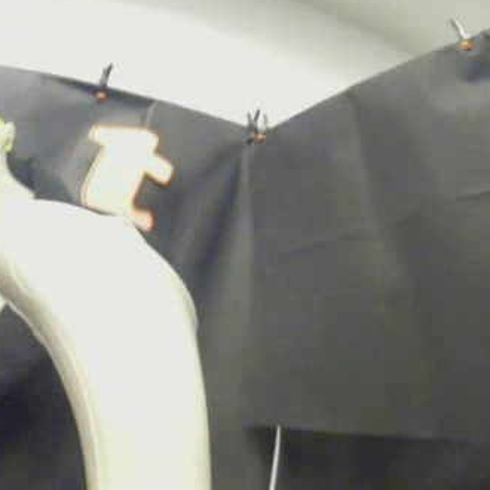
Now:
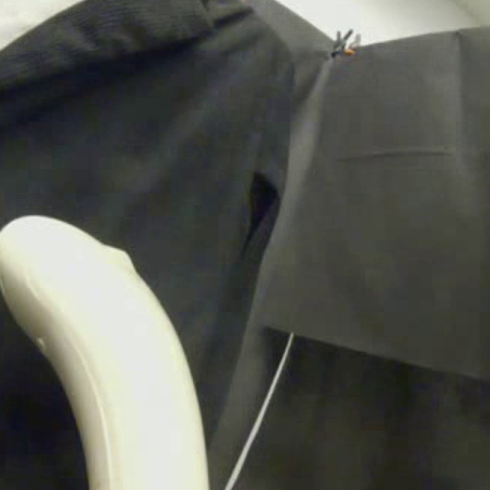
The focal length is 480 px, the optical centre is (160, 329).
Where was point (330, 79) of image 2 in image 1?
[251, 169]
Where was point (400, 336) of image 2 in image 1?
[361, 414]
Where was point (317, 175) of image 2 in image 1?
[260, 275]
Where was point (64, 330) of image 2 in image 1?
moved
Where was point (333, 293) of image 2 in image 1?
[298, 384]
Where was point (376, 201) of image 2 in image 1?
[313, 292]
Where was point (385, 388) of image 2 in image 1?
[364, 456]
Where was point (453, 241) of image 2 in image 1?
[386, 320]
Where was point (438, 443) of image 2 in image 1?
out of view
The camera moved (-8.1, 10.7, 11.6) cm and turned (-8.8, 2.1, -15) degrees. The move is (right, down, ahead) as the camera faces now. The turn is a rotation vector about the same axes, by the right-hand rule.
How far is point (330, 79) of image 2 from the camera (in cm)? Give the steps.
Same point in image 1: (251, 169)
Lens distortion: too large to triangulate
Depth by eye ≈ 83.8 cm
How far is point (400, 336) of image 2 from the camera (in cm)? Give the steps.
Same point in image 1: (361, 414)
Lens distortion: too large to triangulate
Depth by eye ≈ 61.1 cm
